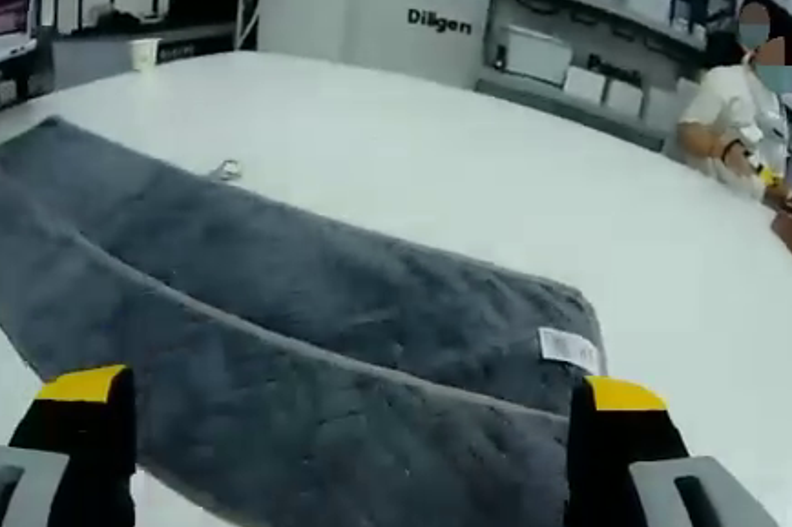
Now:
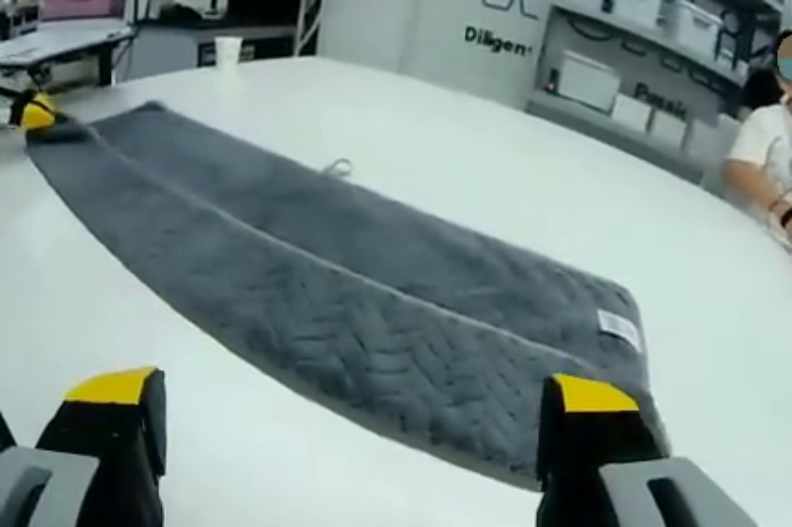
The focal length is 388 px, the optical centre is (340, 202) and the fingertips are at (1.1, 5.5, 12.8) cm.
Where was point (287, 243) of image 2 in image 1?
[140, 273]
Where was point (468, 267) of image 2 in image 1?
[360, 284]
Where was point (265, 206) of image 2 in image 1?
[130, 228]
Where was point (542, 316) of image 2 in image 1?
[459, 345]
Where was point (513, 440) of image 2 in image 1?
out of view
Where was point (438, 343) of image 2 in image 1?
[299, 400]
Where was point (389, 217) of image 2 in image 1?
[270, 227]
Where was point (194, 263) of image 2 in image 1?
[43, 304]
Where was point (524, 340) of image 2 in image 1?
[428, 384]
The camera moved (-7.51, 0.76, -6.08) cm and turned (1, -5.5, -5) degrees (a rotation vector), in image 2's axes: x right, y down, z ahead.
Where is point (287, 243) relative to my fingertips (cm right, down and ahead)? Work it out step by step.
Match in image 1: (140, 273)
Lens distortion: too large to triangulate
Depth by eye ≈ 31.0 cm
Right of the camera = (x - centre x) * depth / focal length = (287 - 340) * 31.0 / 388 = -4.2 cm
Down from the camera = (y - centre y) * depth / focal length = (243 - 202) * 31.0 / 388 = 3.3 cm
From the fingertips = (right, down, depth) - fingertips = (-4.2, 3.3, 31.0) - (1.1, 5.5, 12.8) = (-5.3, -2.2, 18.2) cm
If I closed now, would that point be between the fingertips? no
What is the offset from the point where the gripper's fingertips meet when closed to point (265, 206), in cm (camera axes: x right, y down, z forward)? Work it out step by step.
Match in image 1: (130, 228)
Lens distortion: too large to triangulate
Depth by eye ≈ 35.8 cm
Right of the camera = (x - centre x) * depth / focal length = (265 - 340) * 35.8 / 388 = -6.9 cm
Down from the camera = (y - centre y) * depth / focal length = (206 - 202) * 35.8 / 388 = 0.4 cm
From the fingertips = (right, down, depth) - fingertips = (-6.9, 0.4, 35.8) - (1.1, 5.5, 12.8) = (-8.0, -5.1, 23.0) cm
If I closed now, would that point be between the fingertips? no
